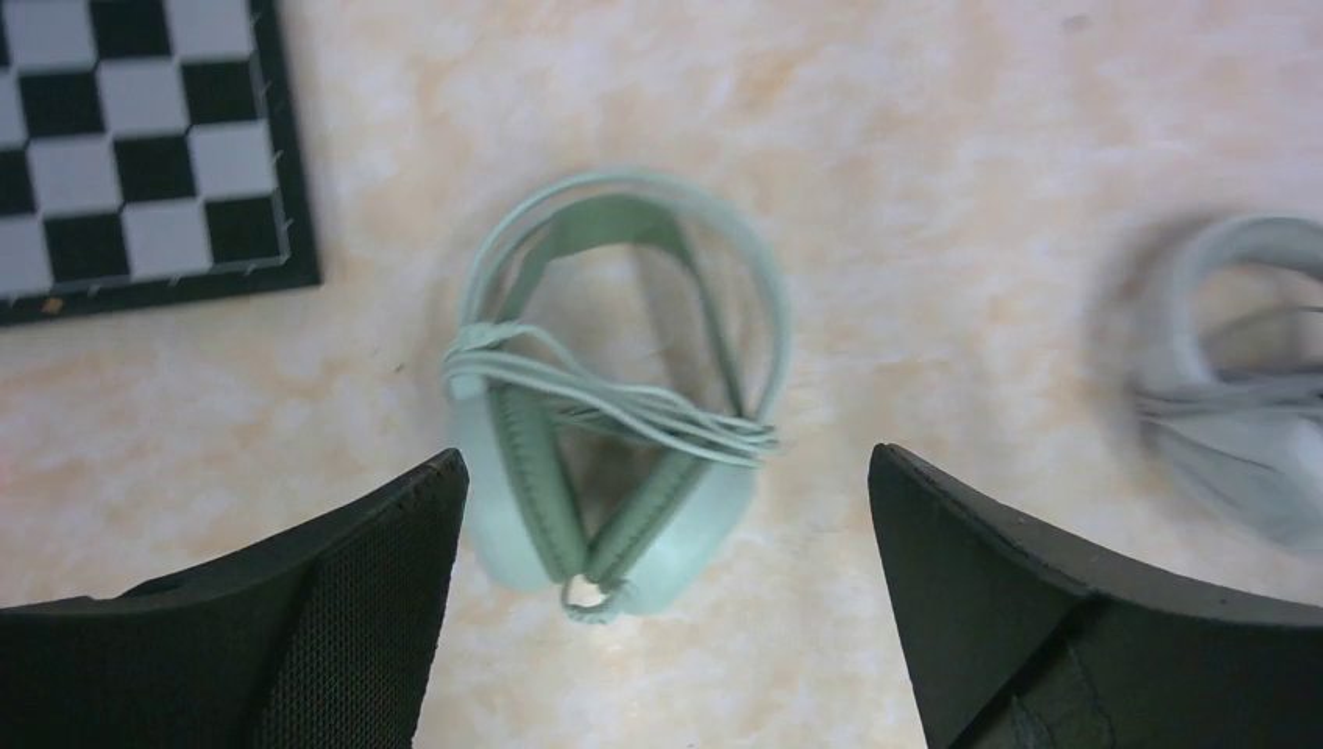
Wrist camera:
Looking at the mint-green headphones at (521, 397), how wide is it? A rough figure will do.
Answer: 18 cm
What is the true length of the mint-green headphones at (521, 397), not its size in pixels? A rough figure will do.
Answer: 25 cm
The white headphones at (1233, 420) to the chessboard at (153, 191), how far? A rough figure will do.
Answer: 59 cm
